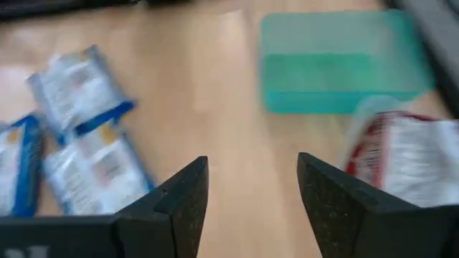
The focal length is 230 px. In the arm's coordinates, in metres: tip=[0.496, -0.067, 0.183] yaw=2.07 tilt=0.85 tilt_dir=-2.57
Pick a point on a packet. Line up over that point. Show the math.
Packet: pixel (79, 95)
Where the gripper would land: (251, 219)
Offset right in the image ≈ -0.233 m
Offset up in the image ≈ 0.156 m
Image right, in the arm's axes = (cos(yaw), sin(yaw)) = (cos(2.07), sin(2.07)) = (-0.479, 0.878)
Image up, in the arm's axes = (-sin(yaw), cos(yaw)) = (-0.878, -0.479)
Move = offset right × image right + offset up × image up = -0.233 × (-0.479, 0.878) + 0.156 × (-0.878, -0.479) = (-0.025, -0.279) m
Goal = tip + move = (0.496, -0.067) + (-0.025, -0.279) = (0.471, -0.346) m
Distance to move = √((-0.025)² + (-0.279)²) = 0.280 m
Lined up already (within 0.02 m)? 0.280 ≥ 0.02, so no
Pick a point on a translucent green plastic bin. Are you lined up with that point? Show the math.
Translucent green plastic bin: pixel (341, 56)
Where the gripper would land: (251, 219)
Offset right in the image ≈ 0.148 m
Offset up in the image ≈ 0.232 m
Image right, in the arm's axes = (cos(yaw), sin(yaw)) = (cos(2.07), sin(2.07)) = (-0.479, 0.878)
Image up, in the arm's axes = (-sin(yaw), cos(yaw)) = (-0.878, -0.479)
Move = offset right × image right + offset up × image up = 0.148 × (-0.479, 0.878) + 0.232 × (-0.878, -0.479) = (-0.275, 0.019) m
Goal = tip + move = (0.496, -0.067) + (-0.275, 0.019) = (0.221, -0.048) m
Distance to move = √((-0.275)² + 0.019²) = 0.276 m
Lined up (within 0.02 m)? 0.276 ≥ 0.02, so no
